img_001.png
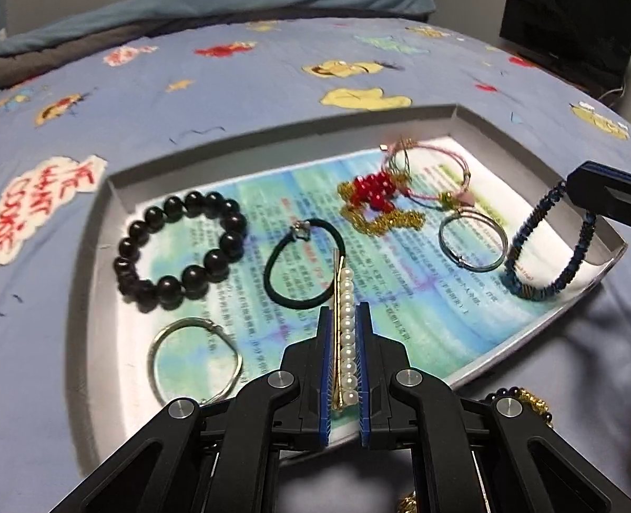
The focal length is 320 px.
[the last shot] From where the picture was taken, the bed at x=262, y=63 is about 44.5 centimetres away.
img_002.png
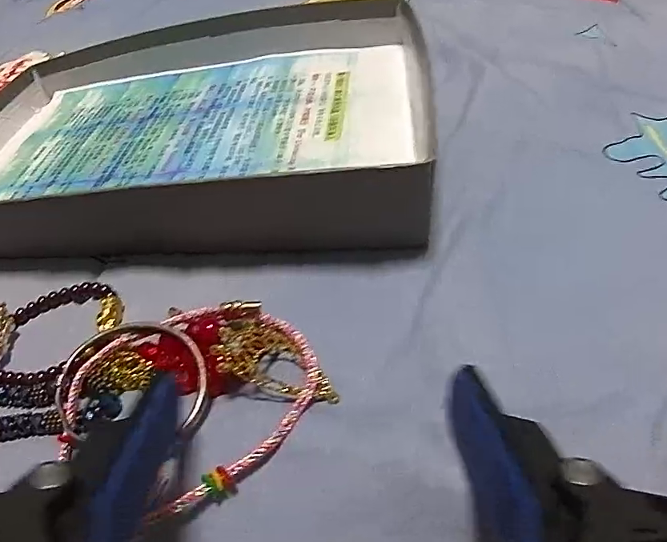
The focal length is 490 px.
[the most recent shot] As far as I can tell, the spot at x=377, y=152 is 21.4 centimetres from the camera.
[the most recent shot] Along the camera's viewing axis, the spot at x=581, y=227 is 17.0 centimetres out.
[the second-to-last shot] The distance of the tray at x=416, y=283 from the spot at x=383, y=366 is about 8.9 centimetres.
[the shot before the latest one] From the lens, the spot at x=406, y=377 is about 7.7 centimetres away.
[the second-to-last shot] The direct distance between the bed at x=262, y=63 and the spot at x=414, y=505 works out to 54.7 centimetres.
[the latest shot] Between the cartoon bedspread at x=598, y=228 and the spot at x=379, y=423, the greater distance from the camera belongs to the cartoon bedspread at x=598, y=228.
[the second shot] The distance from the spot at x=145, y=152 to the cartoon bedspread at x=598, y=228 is 22.3 centimetres.
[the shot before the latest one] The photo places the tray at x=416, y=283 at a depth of 16.6 centimetres.
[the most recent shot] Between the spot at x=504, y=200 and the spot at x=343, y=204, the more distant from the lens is the spot at x=504, y=200.
